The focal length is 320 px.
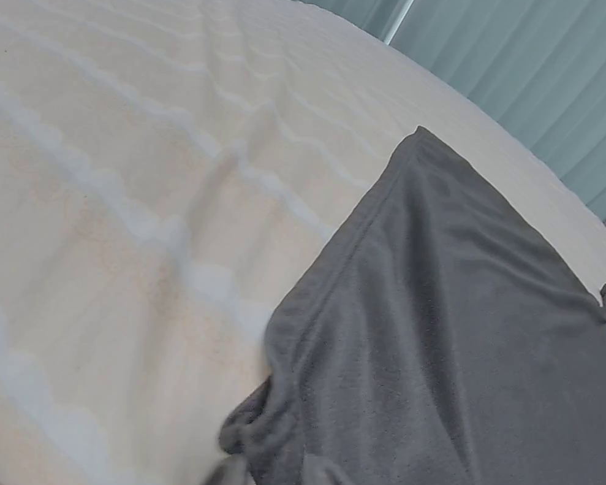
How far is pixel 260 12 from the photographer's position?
23.53 inches

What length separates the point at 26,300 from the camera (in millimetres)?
88

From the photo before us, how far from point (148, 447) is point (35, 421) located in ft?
0.125

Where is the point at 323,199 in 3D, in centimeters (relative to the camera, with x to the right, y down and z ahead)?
(1.3, -2.7, 20.0)

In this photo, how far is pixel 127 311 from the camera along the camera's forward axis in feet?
0.335

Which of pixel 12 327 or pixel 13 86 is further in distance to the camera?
pixel 13 86

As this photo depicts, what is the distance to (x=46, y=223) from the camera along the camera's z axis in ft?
0.363

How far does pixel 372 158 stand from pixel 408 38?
4.910 ft

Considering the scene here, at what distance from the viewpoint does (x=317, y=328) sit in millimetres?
131

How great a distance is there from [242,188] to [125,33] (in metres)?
0.266

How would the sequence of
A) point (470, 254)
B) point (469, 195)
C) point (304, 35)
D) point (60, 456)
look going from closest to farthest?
point (60, 456), point (470, 254), point (469, 195), point (304, 35)

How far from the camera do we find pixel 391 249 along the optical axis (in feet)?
0.634

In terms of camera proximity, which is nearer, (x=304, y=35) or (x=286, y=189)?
(x=286, y=189)

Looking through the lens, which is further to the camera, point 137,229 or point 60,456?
point 137,229

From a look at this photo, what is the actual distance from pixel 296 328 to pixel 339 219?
87mm

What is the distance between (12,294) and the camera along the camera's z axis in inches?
3.43

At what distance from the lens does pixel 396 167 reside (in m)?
0.276

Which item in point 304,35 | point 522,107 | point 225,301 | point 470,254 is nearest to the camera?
point 225,301

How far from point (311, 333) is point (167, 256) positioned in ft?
0.223

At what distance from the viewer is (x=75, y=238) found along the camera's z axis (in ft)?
0.369

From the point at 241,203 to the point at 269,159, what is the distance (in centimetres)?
5.3

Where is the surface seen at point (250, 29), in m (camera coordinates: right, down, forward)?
(-0.072, -0.327, 0.444)

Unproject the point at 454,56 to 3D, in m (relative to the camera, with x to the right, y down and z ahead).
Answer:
(0.704, -0.880, 1.339)
